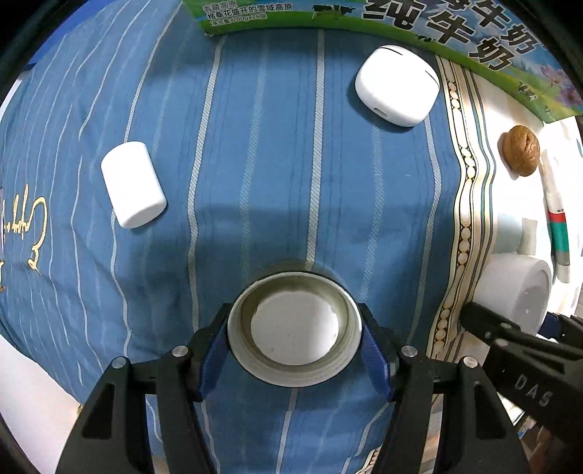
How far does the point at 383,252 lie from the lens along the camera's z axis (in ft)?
0.458

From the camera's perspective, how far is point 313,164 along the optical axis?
0.421ft

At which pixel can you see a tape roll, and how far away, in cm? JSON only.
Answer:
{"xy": [295, 328], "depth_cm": 9.8}

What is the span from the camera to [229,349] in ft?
0.310

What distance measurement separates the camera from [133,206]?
0.366 feet

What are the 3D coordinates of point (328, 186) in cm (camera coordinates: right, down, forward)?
(2.2, -3.6, 13.0)

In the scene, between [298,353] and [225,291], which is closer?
[298,353]

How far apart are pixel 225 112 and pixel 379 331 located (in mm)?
151

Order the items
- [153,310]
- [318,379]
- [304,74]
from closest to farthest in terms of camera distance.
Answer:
[318,379]
[304,74]
[153,310]

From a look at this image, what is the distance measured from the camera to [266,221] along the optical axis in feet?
0.445

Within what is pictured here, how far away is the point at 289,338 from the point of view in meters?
0.098

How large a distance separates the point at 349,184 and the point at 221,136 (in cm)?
8.6

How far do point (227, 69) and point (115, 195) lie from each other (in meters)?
0.112

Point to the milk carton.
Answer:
(455, 28)

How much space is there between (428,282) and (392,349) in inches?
3.70

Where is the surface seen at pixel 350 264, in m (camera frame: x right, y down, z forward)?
(0.037, 0.012, 0.141)

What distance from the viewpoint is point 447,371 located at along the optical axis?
0.198 feet

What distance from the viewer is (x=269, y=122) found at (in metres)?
0.124

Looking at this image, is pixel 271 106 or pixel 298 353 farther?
pixel 271 106
